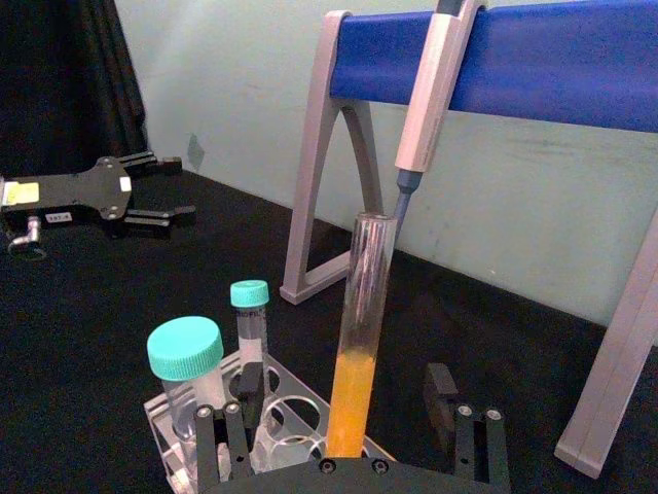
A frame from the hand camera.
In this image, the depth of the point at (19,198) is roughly 331 millimeters.
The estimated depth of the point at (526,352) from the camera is 358 millimeters.
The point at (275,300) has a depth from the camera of 436 millimeters.
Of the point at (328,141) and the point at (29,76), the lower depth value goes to the point at (328,141).
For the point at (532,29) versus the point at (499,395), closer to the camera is the point at (532,29).
